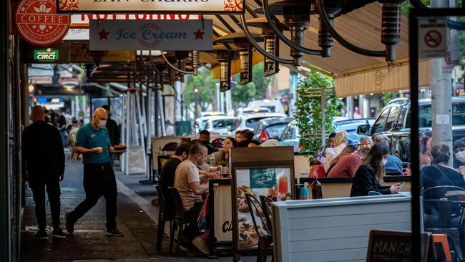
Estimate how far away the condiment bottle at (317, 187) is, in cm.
893.0
